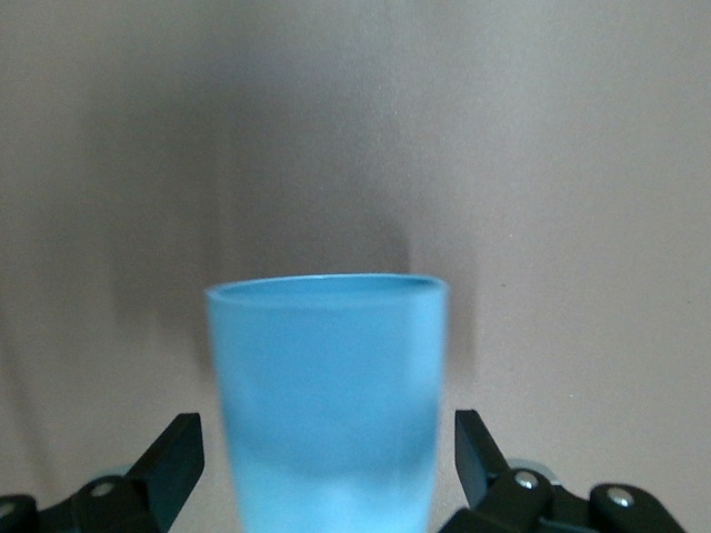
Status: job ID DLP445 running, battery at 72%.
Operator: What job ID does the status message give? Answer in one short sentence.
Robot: The job ID is DLP445.
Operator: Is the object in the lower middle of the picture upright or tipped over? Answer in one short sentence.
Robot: It is upright.
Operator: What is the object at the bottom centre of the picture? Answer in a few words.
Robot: A light blue cup
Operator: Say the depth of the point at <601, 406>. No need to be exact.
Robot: 20 centimeters
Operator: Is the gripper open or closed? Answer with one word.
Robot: Open
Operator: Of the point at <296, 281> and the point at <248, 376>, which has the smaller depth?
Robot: The point at <248, 376>
